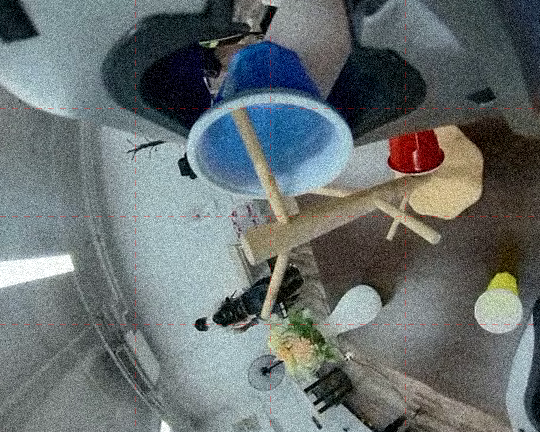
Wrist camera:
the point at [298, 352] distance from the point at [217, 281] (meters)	2.96
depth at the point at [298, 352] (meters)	0.30
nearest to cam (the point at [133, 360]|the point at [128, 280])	point at [133, 360]
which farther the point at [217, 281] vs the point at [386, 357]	point at [217, 281]
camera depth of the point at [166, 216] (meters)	2.82
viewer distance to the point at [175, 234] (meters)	2.83
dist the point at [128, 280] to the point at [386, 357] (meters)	3.50
